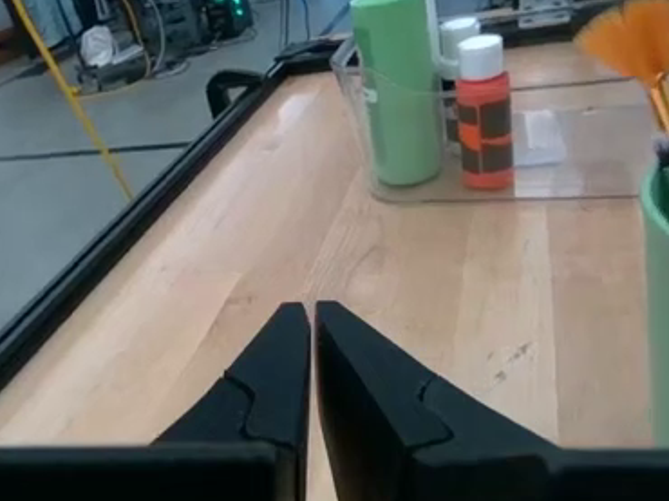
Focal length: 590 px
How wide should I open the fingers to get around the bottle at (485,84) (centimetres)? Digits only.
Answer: 3.3
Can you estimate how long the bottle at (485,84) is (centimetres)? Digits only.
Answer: 10.6
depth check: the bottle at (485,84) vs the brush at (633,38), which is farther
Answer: bottle
